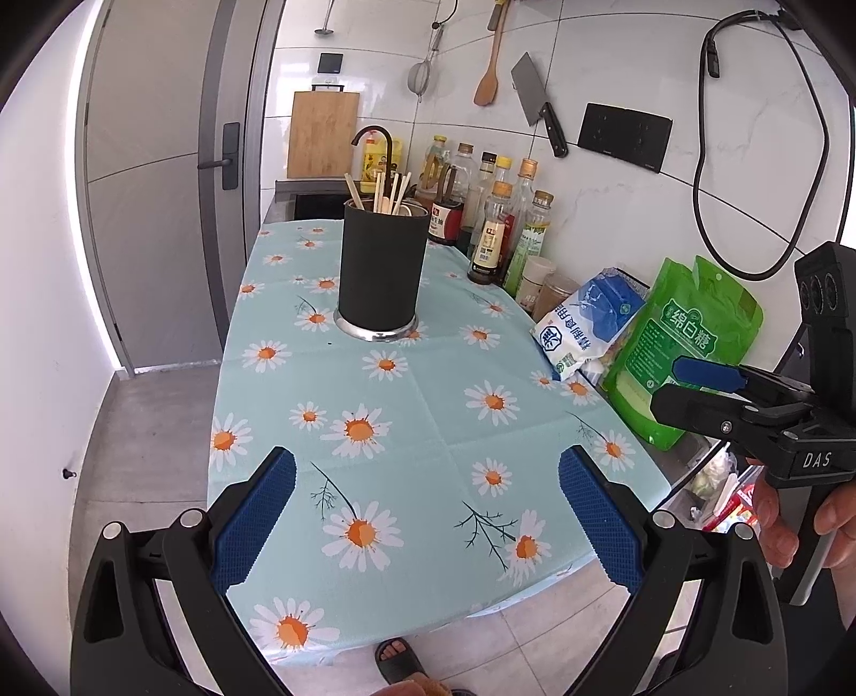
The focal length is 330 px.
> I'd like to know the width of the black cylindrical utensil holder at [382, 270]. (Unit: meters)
I'd say 0.101 m.
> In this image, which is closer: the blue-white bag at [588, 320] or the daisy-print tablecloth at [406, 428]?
The daisy-print tablecloth, by the look of it.
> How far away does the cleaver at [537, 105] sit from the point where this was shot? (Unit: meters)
It's 0.485 m away.
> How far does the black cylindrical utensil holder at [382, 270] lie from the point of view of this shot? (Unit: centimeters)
37.4 cm.
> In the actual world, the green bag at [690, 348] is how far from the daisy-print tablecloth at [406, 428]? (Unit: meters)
~0.345 m
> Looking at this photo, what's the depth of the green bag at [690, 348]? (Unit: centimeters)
Estimated at 30.6 cm.
